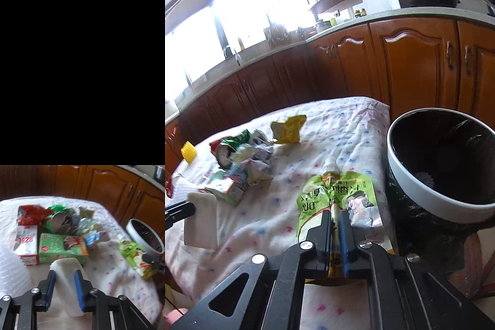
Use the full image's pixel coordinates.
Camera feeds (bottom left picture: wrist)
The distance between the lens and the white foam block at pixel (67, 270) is 11.5 centimeters.
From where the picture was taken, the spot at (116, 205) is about 72.4 centimeters away.
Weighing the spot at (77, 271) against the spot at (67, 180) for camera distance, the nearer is the spot at (77, 271).
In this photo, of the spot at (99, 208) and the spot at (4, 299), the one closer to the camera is the spot at (4, 299).
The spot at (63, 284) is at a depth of 10.6 centimeters.
